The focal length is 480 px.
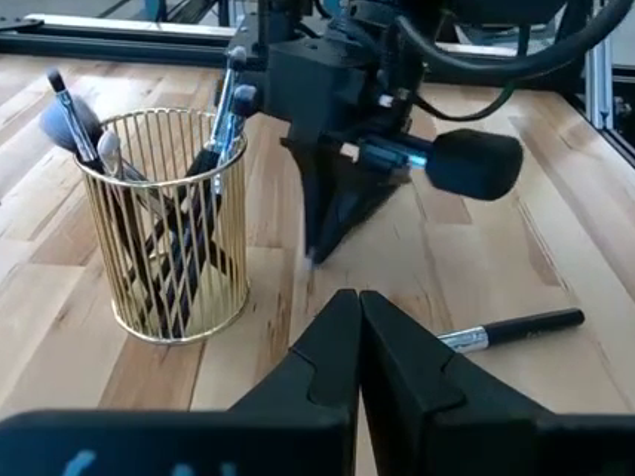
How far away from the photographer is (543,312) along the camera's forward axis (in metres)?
0.292

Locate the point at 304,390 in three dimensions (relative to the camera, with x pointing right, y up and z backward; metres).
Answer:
(-0.002, -0.020, -0.062)

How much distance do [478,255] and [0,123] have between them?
1.422 ft

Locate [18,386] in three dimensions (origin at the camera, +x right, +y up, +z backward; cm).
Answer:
(-14.4, -7.1, -23.0)

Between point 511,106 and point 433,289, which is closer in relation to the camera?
point 433,289

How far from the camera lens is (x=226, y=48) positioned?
602mm

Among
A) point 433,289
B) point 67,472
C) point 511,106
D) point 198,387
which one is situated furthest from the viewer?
point 511,106

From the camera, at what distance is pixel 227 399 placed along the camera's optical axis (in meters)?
0.232

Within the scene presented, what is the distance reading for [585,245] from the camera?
349mm

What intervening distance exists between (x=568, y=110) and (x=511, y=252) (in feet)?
1.032

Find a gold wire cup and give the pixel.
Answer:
[165,221]

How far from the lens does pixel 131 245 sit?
22.7cm

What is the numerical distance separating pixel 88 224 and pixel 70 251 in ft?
0.093

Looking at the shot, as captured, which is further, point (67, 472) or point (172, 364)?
point (172, 364)

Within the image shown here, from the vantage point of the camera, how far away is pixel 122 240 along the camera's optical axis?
226 millimetres

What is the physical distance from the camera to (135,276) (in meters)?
0.238

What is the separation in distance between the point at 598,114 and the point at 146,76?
514mm

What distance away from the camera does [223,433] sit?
35mm
